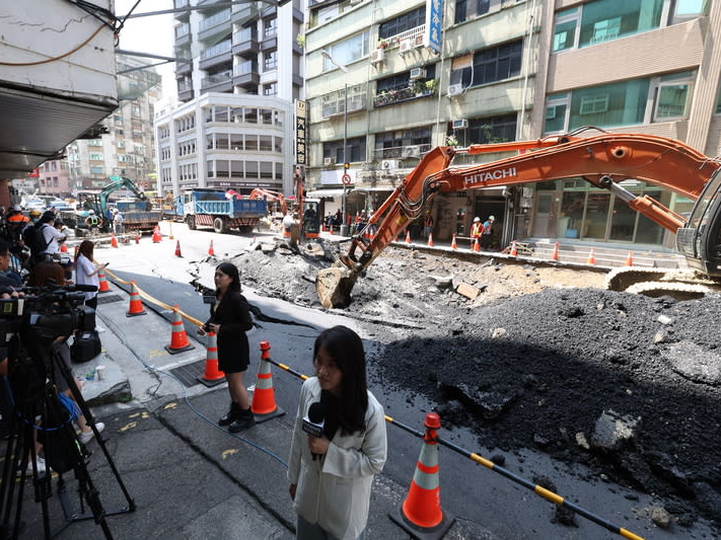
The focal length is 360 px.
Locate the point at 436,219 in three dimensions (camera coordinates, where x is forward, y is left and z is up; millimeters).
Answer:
(22489, -4635, 3135)

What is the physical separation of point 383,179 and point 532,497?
70.3 feet

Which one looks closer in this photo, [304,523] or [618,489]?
[304,523]

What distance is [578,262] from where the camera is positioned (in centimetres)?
1432

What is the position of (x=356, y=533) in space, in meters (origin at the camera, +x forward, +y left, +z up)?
(1.96, 0.03, -1.44)

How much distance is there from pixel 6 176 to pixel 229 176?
22.3 meters

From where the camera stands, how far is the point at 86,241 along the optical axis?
227 inches

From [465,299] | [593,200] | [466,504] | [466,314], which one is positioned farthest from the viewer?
[593,200]

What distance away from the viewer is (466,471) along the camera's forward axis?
3.82 m

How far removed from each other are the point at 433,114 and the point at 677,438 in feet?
67.8

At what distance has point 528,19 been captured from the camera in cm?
1770

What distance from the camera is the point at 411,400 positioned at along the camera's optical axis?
5132 mm

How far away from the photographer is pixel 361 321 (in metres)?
8.47

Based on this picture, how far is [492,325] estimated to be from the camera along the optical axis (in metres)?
6.59

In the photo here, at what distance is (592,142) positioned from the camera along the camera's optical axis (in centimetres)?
689

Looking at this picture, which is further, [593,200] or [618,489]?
[593,200]

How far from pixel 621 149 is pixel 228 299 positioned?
7.19m

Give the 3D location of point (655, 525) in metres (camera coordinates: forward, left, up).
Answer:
(3.28, -2.58, -2.24)

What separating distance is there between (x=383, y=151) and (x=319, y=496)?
23949 millimetres

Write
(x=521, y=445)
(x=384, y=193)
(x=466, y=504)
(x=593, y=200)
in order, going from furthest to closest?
(x=384, y=193), (x=593, y=200), (x=521, y=445), (x=466, y=504)

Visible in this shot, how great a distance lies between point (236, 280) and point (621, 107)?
1856 cm

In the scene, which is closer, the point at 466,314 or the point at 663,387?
the point at 663,387

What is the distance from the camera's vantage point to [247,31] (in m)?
42.6
